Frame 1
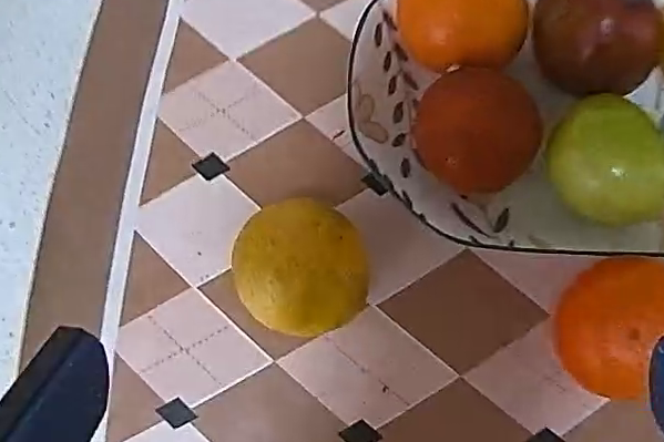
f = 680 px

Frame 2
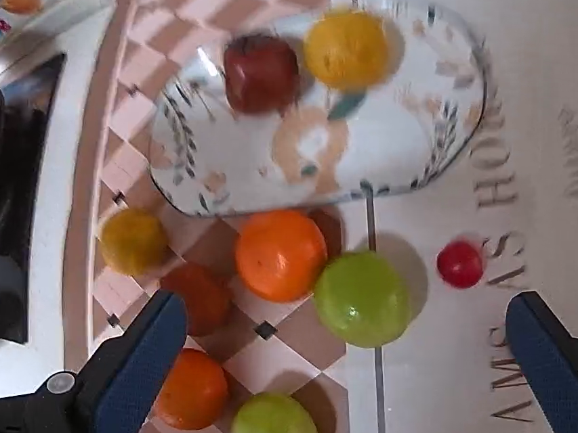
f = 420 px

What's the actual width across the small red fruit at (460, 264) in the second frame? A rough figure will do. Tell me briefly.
That'd be about 3 centimeters.
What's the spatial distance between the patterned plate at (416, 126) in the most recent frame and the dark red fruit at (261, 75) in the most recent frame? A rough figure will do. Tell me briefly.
Around 11 centimeters.
